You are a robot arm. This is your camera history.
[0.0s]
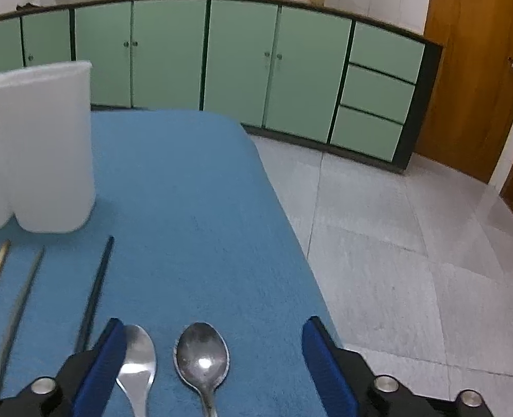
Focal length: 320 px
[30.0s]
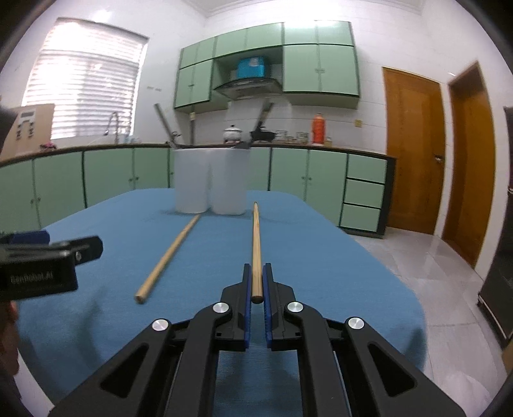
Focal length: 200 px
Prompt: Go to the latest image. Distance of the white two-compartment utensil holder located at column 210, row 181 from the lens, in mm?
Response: 366

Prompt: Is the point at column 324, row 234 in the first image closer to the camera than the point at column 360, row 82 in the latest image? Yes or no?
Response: yes

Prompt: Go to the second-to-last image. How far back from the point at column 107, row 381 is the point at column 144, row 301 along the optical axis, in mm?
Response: 98

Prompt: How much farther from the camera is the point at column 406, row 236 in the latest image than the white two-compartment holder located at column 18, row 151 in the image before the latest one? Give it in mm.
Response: 1567

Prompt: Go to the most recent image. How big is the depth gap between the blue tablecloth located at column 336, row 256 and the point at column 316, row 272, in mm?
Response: 33

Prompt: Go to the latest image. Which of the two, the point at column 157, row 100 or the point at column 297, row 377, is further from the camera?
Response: point at column 157, row 100

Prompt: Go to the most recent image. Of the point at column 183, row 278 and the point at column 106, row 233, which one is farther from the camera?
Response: point at column 106, row 233

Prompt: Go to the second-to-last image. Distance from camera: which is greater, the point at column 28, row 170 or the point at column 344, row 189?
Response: point at column 344, row 189

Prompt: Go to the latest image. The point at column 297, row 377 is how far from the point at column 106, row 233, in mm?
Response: 304

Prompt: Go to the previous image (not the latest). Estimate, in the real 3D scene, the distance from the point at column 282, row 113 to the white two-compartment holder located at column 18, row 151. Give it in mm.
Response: 1600

